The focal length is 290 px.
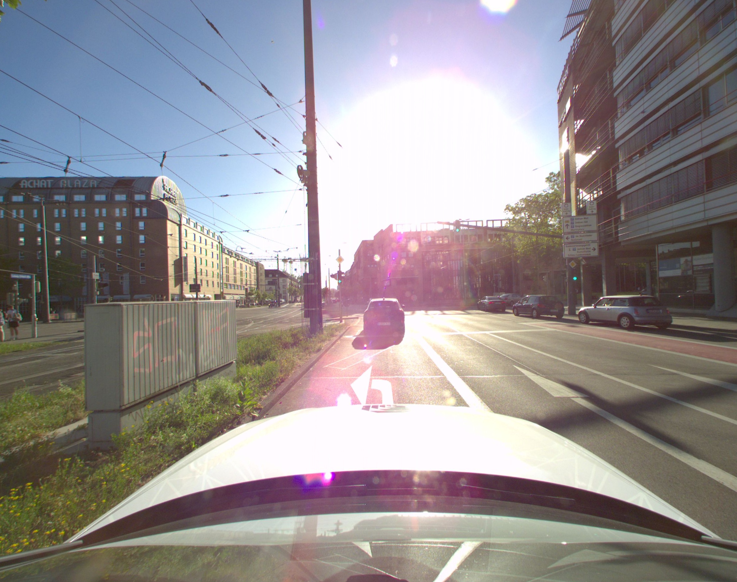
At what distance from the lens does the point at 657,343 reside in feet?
26.8

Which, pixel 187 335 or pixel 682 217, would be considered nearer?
pixel 187 335

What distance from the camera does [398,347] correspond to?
27.6ft

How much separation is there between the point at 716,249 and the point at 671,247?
5013mm

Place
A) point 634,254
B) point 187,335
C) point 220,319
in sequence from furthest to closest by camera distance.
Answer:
point 634,254 > point 220,319 > point 187,335

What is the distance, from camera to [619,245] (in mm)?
20390

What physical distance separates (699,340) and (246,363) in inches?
499

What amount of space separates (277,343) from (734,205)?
19029 millimetres

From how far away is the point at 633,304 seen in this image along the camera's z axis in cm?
1146

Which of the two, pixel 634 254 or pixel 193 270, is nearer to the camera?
pixel 634 254

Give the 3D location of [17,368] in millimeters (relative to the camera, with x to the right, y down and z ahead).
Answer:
(-9718, 2148, 8531)

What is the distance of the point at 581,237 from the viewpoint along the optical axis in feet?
63.7

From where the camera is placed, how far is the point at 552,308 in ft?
56.2

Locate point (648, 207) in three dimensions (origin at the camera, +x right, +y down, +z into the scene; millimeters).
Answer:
(15782, -4609, 15710)

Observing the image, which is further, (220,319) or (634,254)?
(634,254)

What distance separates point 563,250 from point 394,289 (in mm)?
55389

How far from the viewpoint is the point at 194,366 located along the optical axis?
4193 mm

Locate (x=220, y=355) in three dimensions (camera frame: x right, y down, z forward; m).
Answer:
(-2.40, 1.04, 4.87)

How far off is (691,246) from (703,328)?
310 inches

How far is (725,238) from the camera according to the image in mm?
12272

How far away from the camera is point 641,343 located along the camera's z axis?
8208 mm

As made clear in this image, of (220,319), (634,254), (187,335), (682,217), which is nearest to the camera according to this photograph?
(187,335)

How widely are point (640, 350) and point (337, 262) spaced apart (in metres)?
15.0
